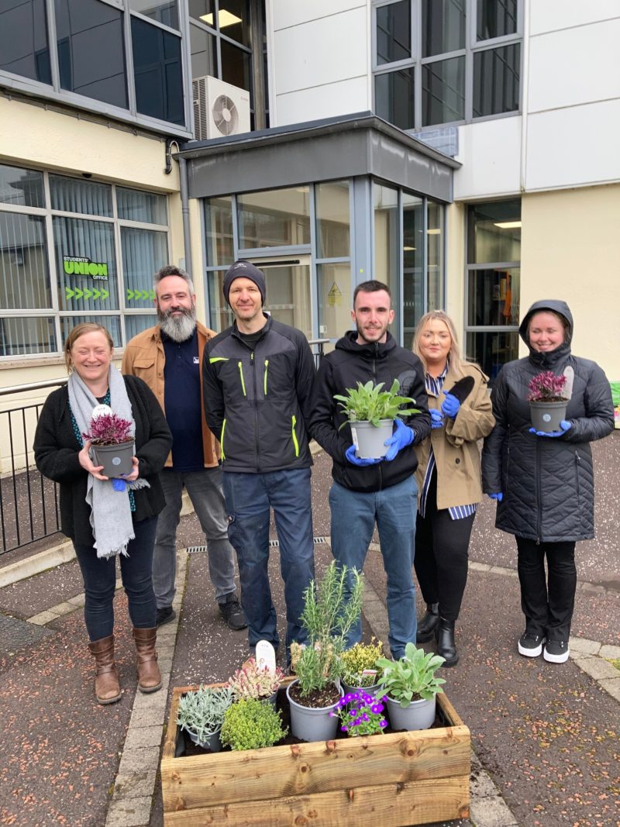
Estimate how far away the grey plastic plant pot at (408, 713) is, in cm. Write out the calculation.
Opposite edges: (387, 713), (435, 713)
Actual span ≈ 18.8 cm
Apparent span = 435 − 387 = 48 px
Focal length ≈ 630 px
Distance from the camera = focal length × actual span / apparent span = 630 × 18.8 / 48 = 246.8 cm
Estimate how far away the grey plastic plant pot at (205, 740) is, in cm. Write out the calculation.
Opposite edges: (185, 731), (220, 732)
Actual span ≈ 13.2 cm
Apparent span = √((220 − 185)² + (732 − 731)²) = 35 px
Distance from the camera = focal length × actual span / apparent span = 630 × 13.2 / 35 = 237.6 cm
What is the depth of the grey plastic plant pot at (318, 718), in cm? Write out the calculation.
Opposite edges: (295, 680), (295, 739)
Actual span ≈ 22.2 cm
Apparent span = 739 − 680 = 59 px
Distance from the camera = focal length × actual span / apparent span = 630 × 22.2 / 59 = 237.1 cm
